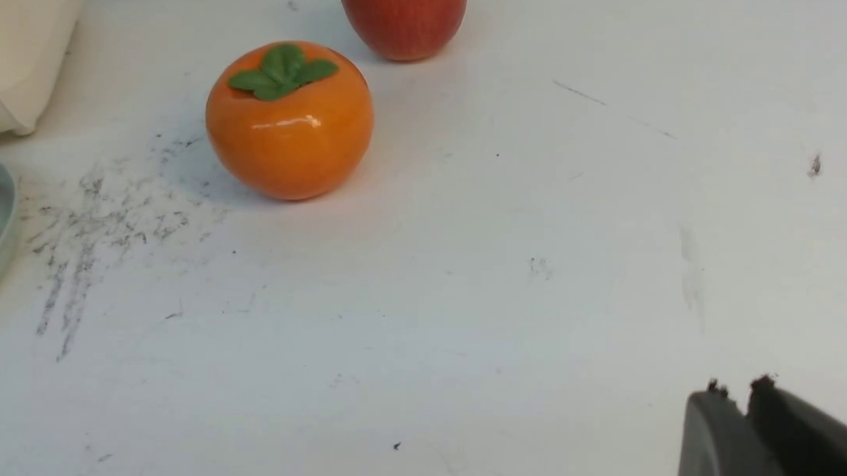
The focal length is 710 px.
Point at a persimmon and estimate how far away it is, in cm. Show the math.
Pixel: (288, 122)
Edge pixels: (220, 75), (360, 159)
Size in the image = √((360 - 220)² + (159 - 75)²) = 163 px
True size ≈ 8.0 cm
Distance = focal length × true size / size in the image = 710 × 8.0 / 163 = 34.8 cm
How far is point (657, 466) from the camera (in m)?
0.246
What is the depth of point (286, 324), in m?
0.309
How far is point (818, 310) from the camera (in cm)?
29.1
